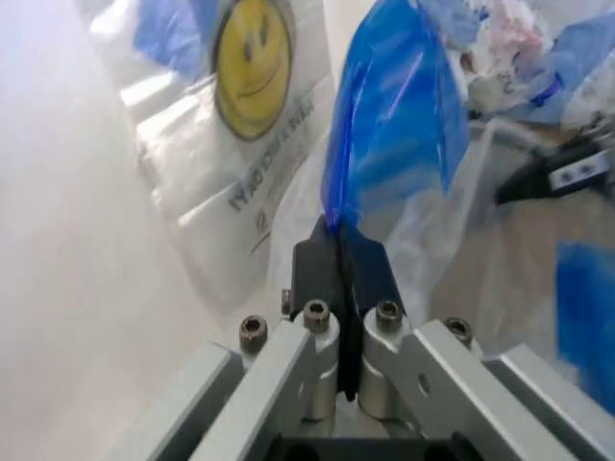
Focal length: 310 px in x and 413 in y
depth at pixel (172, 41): 285 mm
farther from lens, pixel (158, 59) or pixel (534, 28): pixel (534, 28)
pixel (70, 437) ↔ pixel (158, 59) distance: 292 mm
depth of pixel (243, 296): 383 mm
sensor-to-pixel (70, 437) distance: 311 mm
